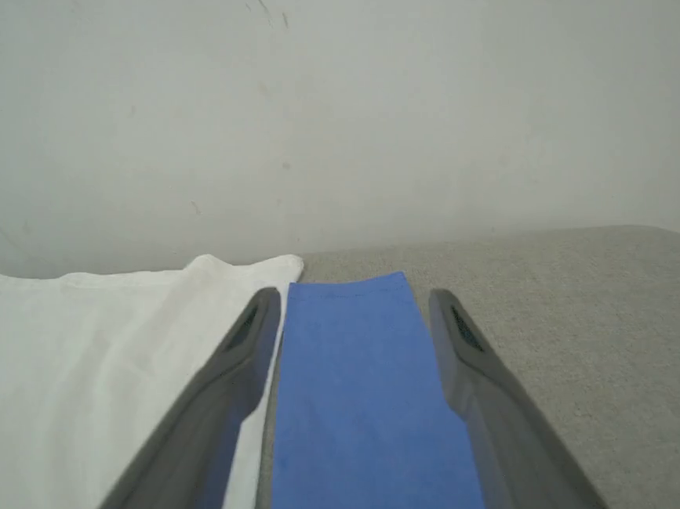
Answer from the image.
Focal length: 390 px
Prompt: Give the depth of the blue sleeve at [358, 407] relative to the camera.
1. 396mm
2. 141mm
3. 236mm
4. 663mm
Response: 3. 236mm

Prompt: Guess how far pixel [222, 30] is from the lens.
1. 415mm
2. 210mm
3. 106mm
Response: 1. 415mm

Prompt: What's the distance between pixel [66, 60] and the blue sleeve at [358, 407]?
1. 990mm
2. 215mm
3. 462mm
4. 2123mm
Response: 3. 462mm

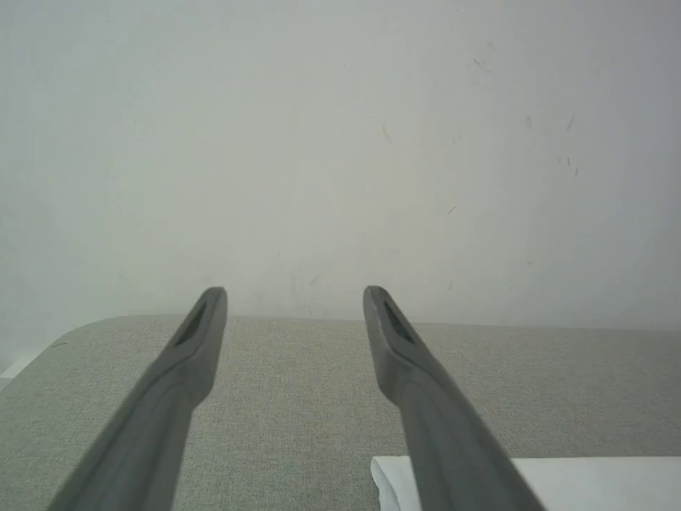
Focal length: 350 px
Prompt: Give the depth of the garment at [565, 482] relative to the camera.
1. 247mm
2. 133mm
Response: 1. 247mm

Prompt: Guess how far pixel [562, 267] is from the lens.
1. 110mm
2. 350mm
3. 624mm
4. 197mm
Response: 3. 624mm

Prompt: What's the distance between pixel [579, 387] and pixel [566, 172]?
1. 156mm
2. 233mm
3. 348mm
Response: 3. 348mm

